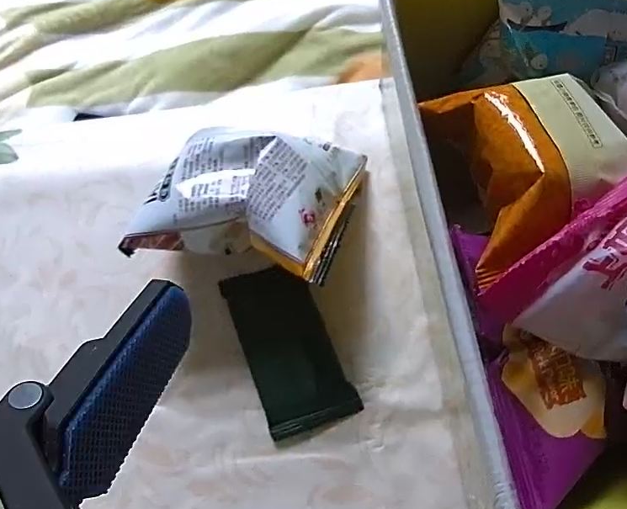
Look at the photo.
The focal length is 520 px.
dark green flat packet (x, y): (291, 355)
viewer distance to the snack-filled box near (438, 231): 7.1 inches
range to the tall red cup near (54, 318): Tall red cup not visible
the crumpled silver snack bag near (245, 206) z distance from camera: 9.8 inches
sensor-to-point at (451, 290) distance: 6.8 inches
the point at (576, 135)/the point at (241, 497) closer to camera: The point at (576, 135)
